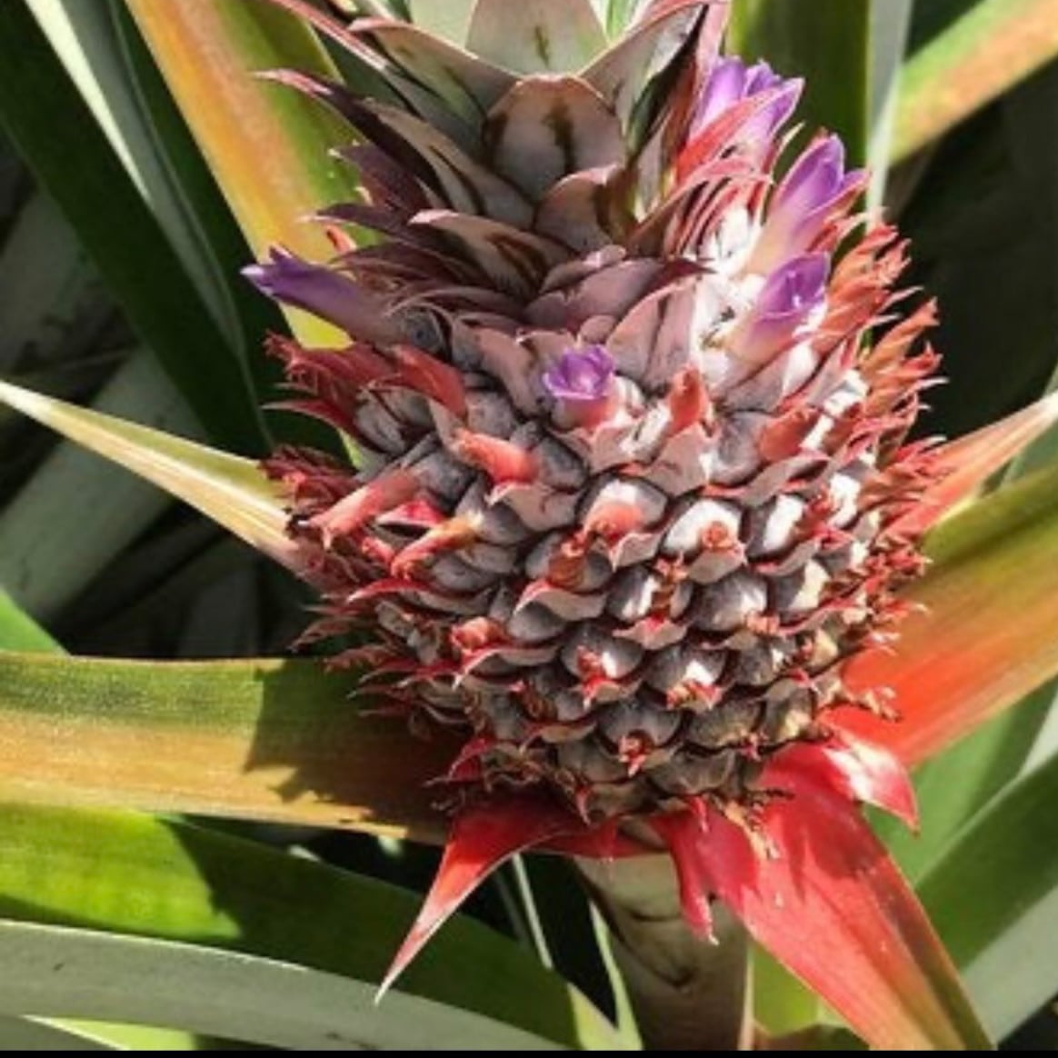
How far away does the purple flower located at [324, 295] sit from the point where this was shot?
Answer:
38.3 cm
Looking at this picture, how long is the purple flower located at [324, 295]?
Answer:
2.1 cm
